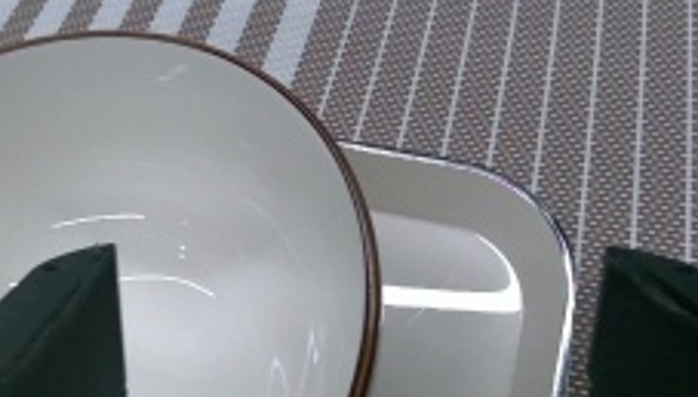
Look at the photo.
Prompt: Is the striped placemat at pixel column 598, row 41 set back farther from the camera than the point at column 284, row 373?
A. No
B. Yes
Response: B. Yes

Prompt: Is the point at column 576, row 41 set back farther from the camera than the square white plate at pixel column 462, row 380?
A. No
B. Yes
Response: B. Yes

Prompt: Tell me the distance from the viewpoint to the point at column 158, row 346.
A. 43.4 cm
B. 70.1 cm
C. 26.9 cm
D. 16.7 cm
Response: D. 16.7 cm

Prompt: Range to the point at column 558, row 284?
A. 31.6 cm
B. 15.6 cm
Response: B. 15.6 cm

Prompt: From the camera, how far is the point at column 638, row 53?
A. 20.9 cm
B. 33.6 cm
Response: A. 20.9 cm

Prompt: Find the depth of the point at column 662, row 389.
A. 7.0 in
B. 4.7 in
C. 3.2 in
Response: C. 3.2 in

